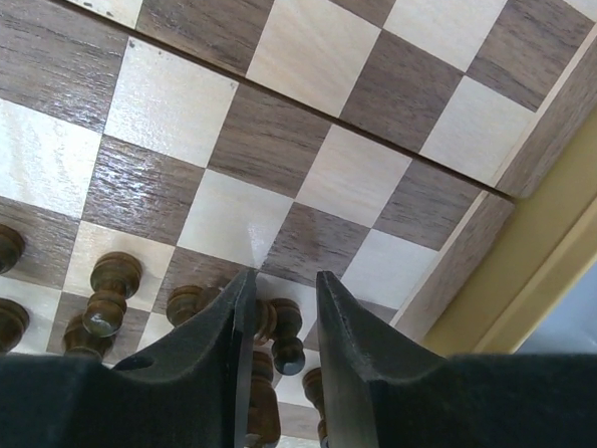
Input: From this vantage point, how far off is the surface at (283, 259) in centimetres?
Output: 15.5cm
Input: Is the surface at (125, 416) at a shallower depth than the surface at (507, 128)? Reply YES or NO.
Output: YES
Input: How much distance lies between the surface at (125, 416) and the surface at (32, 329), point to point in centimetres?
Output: 13.8cm
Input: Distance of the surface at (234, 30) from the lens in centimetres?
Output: 11.7cm
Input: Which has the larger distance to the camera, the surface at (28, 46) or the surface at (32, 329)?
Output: the surface at (32, 329)
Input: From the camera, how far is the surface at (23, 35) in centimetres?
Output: 10.9cm
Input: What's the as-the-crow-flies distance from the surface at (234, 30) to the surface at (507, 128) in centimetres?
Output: 9.3cm
